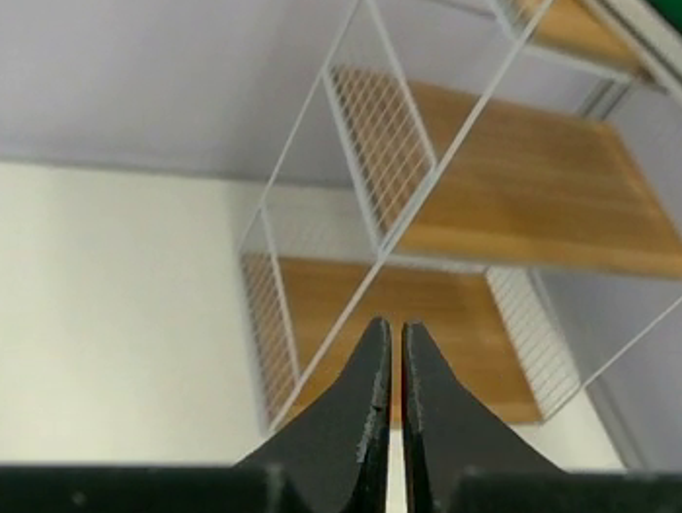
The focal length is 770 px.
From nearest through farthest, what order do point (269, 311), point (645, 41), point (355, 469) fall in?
point (355, 469) → point (645, 41) → point (269, 311)

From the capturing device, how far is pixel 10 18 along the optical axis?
0.636m

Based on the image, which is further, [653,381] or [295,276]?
[653,381]

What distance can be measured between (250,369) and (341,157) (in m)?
0.290

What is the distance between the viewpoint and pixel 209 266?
744 mm

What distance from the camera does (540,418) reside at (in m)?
0.770

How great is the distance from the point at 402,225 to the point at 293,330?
0.259m

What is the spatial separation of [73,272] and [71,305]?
0.035 meters

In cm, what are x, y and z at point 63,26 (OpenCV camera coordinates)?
(-23.0, -19.1, 65.5)

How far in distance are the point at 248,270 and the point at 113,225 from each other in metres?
0.130

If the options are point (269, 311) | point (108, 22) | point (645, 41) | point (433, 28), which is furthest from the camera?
point (433, 28)

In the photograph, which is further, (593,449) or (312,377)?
(593,449)

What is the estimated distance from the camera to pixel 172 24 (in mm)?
683

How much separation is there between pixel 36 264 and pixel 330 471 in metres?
0.644

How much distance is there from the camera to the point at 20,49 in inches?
25.98

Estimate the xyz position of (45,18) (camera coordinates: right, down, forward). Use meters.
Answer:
(-0.240, -0.194, 0.644)

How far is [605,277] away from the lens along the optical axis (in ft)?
3.089

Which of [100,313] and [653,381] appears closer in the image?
[100,313]

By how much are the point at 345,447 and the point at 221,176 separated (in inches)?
29.97

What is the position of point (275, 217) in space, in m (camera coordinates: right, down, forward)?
(-0.068, -0.041, 0.821)

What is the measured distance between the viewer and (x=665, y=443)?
2.800ft

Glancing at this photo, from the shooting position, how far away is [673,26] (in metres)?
0.388

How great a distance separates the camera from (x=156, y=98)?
2.422ft
